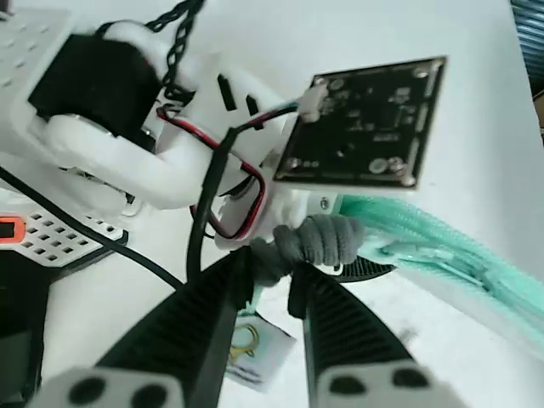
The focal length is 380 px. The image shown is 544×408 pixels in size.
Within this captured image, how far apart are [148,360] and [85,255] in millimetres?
248

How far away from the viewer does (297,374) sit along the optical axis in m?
0.334

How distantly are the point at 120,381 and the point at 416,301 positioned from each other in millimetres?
357

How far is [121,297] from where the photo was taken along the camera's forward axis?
302mm

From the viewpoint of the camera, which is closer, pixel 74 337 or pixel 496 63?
pixel 74 337

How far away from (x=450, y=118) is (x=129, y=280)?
37.9 cm

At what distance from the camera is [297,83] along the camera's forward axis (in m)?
0.380

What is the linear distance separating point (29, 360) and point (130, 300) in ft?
0.250

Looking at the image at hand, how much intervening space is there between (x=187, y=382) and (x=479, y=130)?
18.52 inches

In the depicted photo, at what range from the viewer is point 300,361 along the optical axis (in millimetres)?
335

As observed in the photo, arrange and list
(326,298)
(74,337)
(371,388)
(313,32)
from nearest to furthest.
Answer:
(371,388) → (326,298) → (74,337) → (313,32)

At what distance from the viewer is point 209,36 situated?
35.8 cm

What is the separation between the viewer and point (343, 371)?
0.079m

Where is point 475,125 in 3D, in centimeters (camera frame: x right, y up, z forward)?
(23.0, 9.3, 45.3)

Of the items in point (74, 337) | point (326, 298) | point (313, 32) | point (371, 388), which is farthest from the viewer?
point (313, 32)

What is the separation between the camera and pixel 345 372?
0.258 ft

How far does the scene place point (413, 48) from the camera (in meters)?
0.441

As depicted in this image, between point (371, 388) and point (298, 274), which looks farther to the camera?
point (298, 274)

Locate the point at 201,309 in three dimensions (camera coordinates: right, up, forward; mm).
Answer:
(-20, -27, 100)

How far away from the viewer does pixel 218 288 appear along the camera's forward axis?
0.360 ft

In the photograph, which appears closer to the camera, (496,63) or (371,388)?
(371,388)

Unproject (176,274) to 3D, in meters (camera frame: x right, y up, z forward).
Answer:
(-0.086, -0.058, 0.319)

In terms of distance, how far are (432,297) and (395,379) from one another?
345 mm
